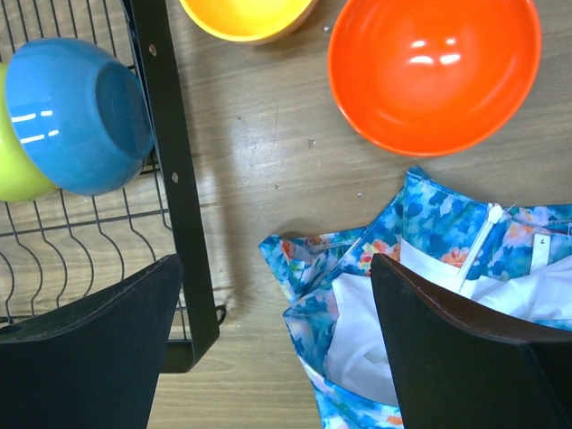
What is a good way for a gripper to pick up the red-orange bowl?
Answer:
Pinch it by the rim
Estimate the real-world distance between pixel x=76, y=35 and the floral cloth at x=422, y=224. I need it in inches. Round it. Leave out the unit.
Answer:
14
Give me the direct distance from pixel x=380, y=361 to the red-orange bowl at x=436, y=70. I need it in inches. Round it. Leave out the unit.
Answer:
8
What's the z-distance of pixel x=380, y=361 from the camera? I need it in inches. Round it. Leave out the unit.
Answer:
10
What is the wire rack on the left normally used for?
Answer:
Holding dishes while they dry
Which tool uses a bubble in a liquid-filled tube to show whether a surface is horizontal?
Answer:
A spirit level uses a bubble to show this.
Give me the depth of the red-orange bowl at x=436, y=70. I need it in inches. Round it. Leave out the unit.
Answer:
9
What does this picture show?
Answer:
A gripper's dark fingers are above a wood-look surface with colourful bowls, a black-framed wire rack and a blue floral fabric item with a white inside.
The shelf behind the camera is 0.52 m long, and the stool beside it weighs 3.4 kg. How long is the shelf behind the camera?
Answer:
The shelf is 0.52 m long.
